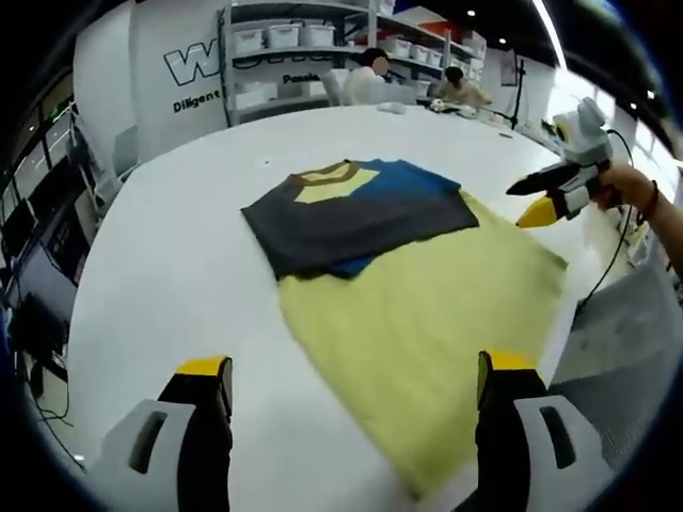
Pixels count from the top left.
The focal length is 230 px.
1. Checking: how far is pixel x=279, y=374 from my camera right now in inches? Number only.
6.2
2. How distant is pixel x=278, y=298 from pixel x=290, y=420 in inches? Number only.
4.5
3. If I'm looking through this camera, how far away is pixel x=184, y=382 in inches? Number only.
2.5
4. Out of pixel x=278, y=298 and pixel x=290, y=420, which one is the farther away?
pixel x=278, y=298
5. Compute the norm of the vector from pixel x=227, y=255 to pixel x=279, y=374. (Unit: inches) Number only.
6.2
